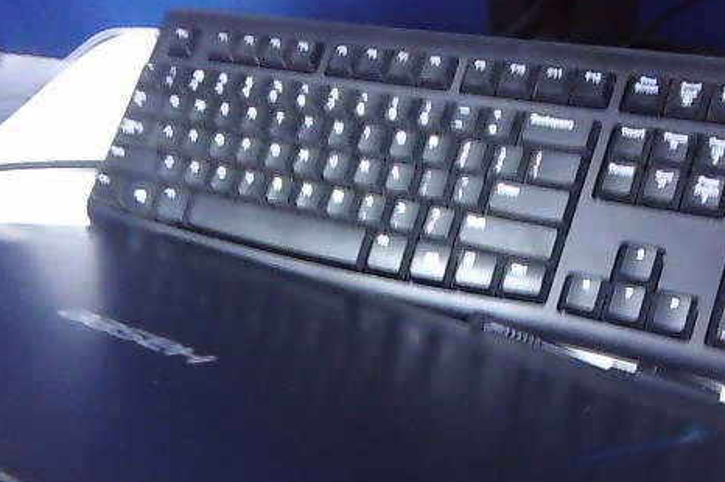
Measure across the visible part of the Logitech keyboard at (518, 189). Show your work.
Actual size ≈ 14.3 cm
Endpoints: (488, 316), (553, 43)
Size in pixels = √((553 - 488)² + (316 - 43)²) = 281 px
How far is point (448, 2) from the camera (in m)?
0.46
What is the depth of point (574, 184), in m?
0.34
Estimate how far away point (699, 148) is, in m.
0.32
